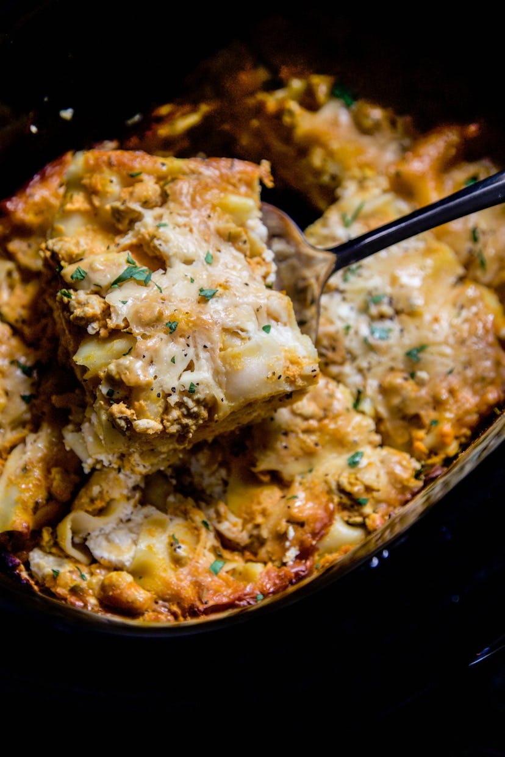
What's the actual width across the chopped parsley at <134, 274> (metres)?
The chopped parsley at <134, 274> is roughly 0.008 m across.
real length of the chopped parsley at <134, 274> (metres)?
The longest side of the chopped parsley at <134, 274> is approximately 0.014 m.
